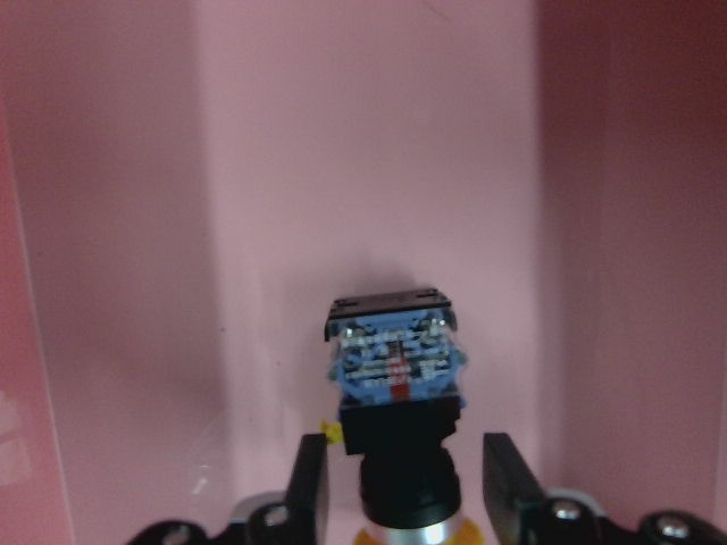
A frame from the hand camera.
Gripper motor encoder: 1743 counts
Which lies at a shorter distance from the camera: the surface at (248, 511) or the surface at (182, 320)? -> the surface at (248, 511)
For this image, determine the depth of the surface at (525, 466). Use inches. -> about 5.0 inches
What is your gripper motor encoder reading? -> Your gripper motor encoder reads 1743 counts.
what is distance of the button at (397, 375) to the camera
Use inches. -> about 5.3 inches
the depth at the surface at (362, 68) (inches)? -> about 5.9 inches
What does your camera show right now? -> A black and blue electrical part, with a silver ring and some yellow at its lower end, lies on a pink surface between two black gripper fingers.
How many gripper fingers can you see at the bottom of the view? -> You can see two gripper fingers.
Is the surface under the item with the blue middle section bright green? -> No, the surface under it is pink.
